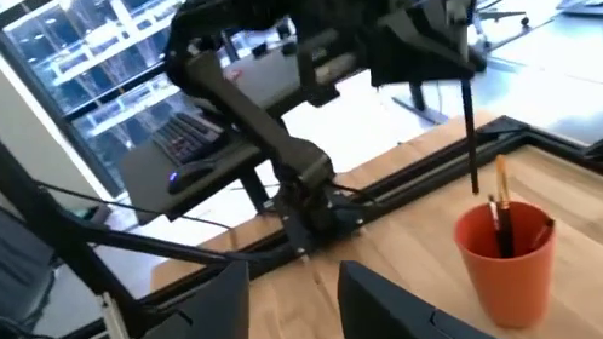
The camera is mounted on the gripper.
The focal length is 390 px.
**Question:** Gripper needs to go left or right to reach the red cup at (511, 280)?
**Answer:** right

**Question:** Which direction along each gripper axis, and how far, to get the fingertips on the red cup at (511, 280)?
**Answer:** right by 225 millimetres; down by 140 millimetres; forward by 226 millimetres

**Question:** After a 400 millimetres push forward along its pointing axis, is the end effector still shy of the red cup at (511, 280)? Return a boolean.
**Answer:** false

